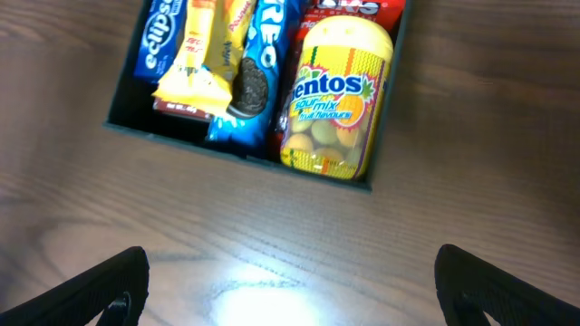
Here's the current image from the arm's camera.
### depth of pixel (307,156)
Roughly 0.171 meters from the viewpoint.

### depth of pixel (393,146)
Roughly 0.243 meters from the viewpoint.

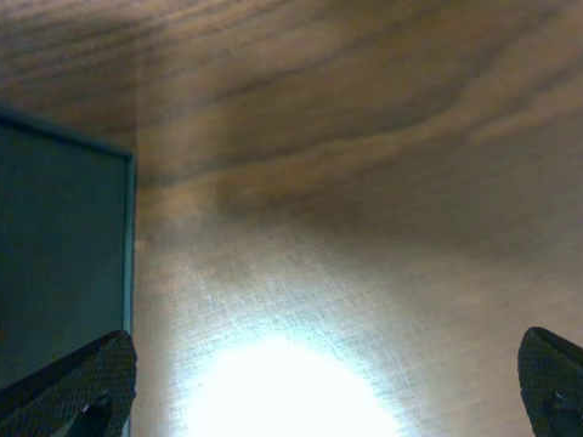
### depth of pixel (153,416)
Roughly 0.164 meters from the viewpoint.

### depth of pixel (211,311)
Roughly 0.162 meters from the viewpoint.

